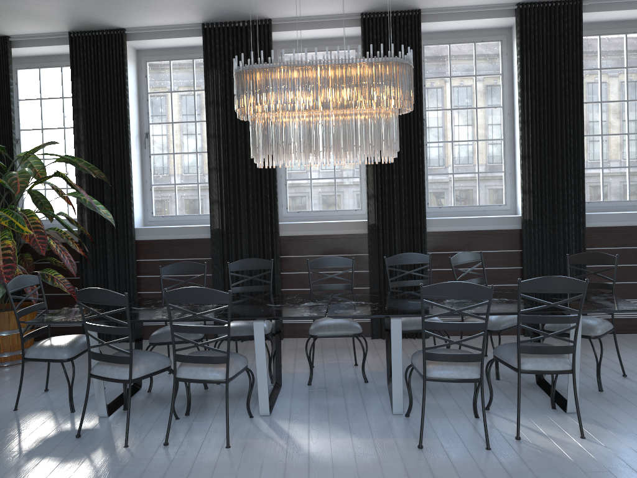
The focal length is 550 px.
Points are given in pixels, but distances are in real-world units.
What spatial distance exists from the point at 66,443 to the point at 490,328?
10.1ft

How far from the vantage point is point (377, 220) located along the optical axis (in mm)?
5627

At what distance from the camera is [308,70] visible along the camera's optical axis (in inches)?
146

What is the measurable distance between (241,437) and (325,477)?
2.37 ft

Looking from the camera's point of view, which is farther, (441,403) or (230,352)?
(441,403)

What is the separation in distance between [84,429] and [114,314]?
29.5 inches

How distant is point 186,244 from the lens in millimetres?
5863

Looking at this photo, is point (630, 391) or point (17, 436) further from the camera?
point (630, 391)

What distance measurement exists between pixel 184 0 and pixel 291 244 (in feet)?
8.41

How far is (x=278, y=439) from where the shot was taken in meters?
3.33

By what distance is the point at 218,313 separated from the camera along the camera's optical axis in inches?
146

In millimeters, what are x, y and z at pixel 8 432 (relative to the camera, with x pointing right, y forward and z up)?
(-2006, 3567, -1397)

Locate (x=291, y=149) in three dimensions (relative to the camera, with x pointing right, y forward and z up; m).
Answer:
(-0.19, 3.77, 0.46)

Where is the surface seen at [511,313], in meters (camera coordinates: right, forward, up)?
(1.20, 3.43, -0.60)

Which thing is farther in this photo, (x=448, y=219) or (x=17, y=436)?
(x=448, y=219)

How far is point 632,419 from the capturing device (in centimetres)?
345

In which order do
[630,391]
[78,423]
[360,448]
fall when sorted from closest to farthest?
[360,448]
[78,423]
[630,391]

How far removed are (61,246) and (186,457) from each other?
2709 millimetres

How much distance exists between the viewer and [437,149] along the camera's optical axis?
19.6 ft

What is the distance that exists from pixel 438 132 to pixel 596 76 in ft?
5.68

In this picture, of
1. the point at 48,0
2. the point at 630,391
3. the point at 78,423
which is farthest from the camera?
the point at 48,0

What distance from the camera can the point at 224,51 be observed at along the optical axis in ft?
18.8

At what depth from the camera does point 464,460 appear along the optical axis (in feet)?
9.78
